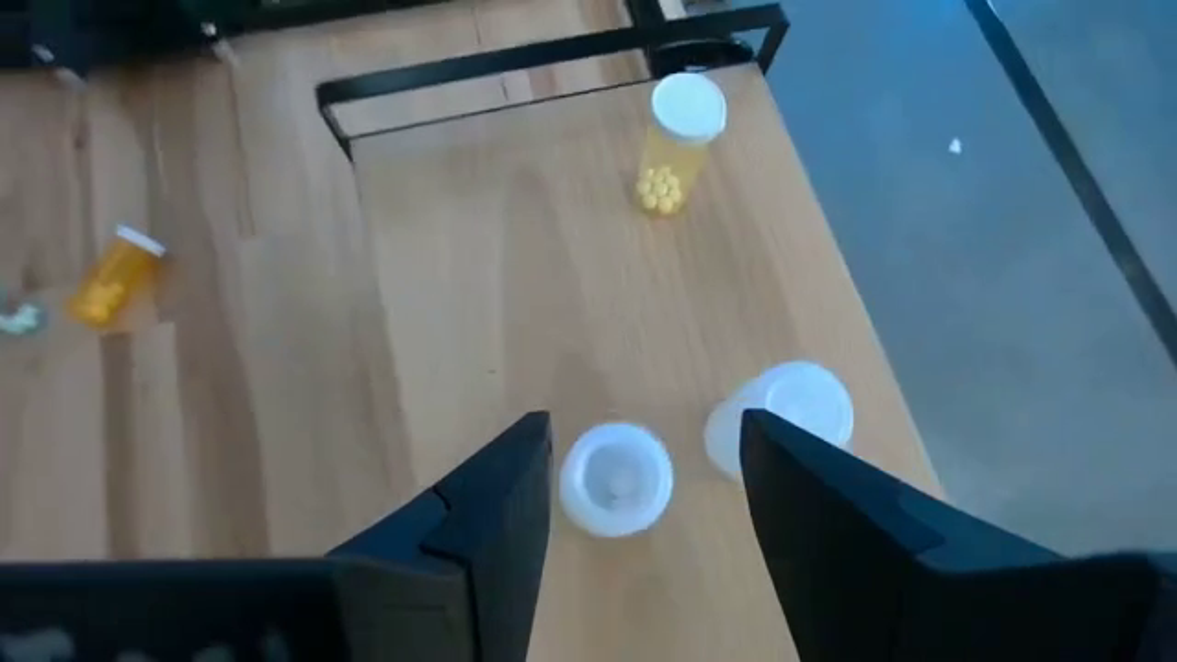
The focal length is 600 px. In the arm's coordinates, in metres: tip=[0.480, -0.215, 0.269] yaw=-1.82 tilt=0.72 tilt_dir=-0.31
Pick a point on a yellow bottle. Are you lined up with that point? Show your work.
Yellow bottle: at (672, 136)
Where the gripper would land if lowered straight down: (625, 475)
Error right in the picture ≈ 0.017 m
Error up in the picture ≈ 0.115 m
Picture right, in the arm's axes = (cos(yaw), sin(yaw)) = (cos(-1.82), sin(-1.82)) = (-0.247, -0.969)
Picture up, in the arm's axes = (-sin(yaw), cos(yaw)) = (0.969, -0.247)
Move = error right × picture right + error up × picture up = 0.017 × (-0.247, -0.969) + 0.115 × (0.969, -0.247) = (0.107, -0.045) m
New position = tip + move = (0.480, -0.215) + (0.107, -0.045) = (0.587, -0.260) m
Distance to move = √(0.107² + (-0.045)²) = 0.116 m
Lined up (within 0.02 m)? 0.116 ≥ 0.02, so no
